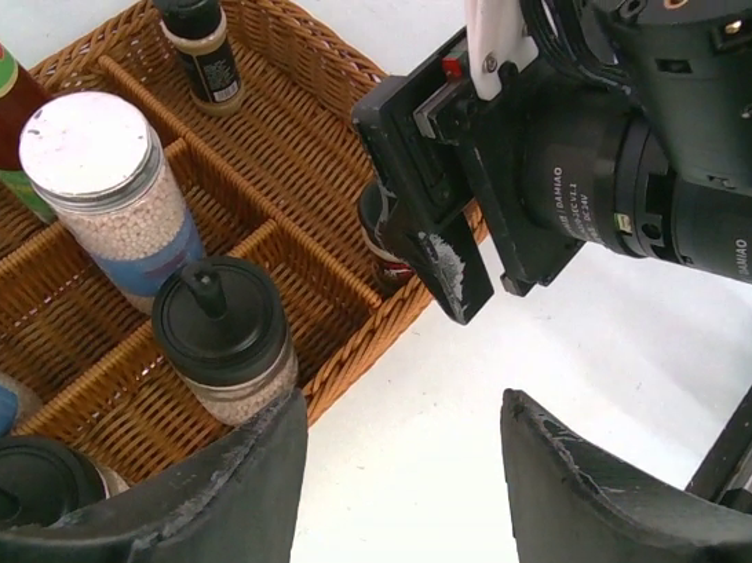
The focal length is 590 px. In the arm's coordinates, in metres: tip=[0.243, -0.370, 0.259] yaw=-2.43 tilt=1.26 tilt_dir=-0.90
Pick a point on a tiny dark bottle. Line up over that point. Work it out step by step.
Tiny dark bottle: pixel (197, 58)
Going straight down, the gripper lands at: (359, 500)
Gap right in the picture ~ -0.120 m
Gap up in the picture ~ 0.275 m
Picture right, in the arm's axes = (cos(yaw), sin(yaw)) = (cos(-2.43), sin(-2.43)) = (-0.757, -0.653)
Picture up, in the arm's axes = (-sin(yaw), cos(yaw)) = (0.653, -0.757)
Move = gap right * picture right + gap up * picture up = -0.120 * (-0.757, -0.653) + 0.275 * (0.653, -0.757) = (0.270, -0.130) m
New position = tip + move = (0.243, -0.370) + (0.270, -0.130) = (0.513, -0.500) m
Distance to move = sqrt(0.270**2 + (-0.130)**2) = 0.300 m
Lined up before the move (within 0.02 m)? 0.300 >= 0.02, so no
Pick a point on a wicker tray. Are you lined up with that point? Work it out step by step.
Wicker tray: pixel (270, 165)
Going straight down, the gripper lands at: (359, 500)
Gap right in the picture ~ -0.075 m
Gap up in the picture ~ 0.240 m
Picture right, in the arm's axes = (cos(yaw), sin(yaw)) = (cos(-2.43), sin(-2.43)) = (-0.757, -0.653)
Picture up, in the arm's axes = (-sin(yaw), cos(yaw)) = (0.653, -0.757)
Move = gap right * picture right + gap up * picture up = -0.075 * (-0.757, -0.653) + 0.240 * (0.653, -0.757) = (0.213, -0.133) m
New position = tip + move = (0.243, -0.370) + (0.213, -0.133) = (0.456, -0.503) m
Distance to move = sqrt(0.213**2 + (-0.133)**2) = 0.251 m
Lined up (within 0.02 m)? 0.251 >= 0.02, so no
